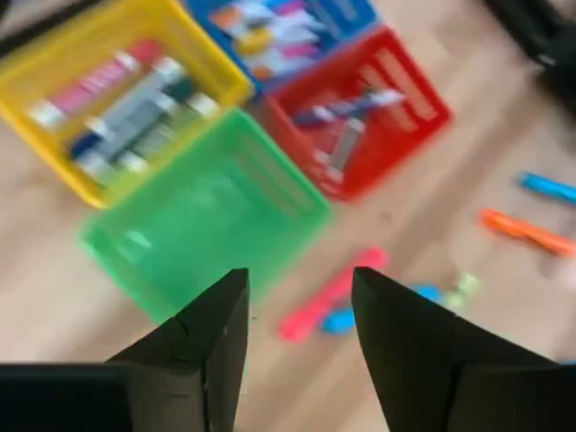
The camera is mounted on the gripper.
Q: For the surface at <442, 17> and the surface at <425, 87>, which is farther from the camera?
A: The surface at <442, 17>
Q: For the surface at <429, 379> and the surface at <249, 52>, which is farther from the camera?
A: The surface at <249, 52>
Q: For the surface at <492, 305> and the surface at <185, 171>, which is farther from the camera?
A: The surface at <492, 305>
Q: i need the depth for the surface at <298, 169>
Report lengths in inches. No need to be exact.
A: 12 inches
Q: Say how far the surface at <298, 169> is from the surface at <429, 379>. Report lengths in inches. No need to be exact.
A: 10 inches
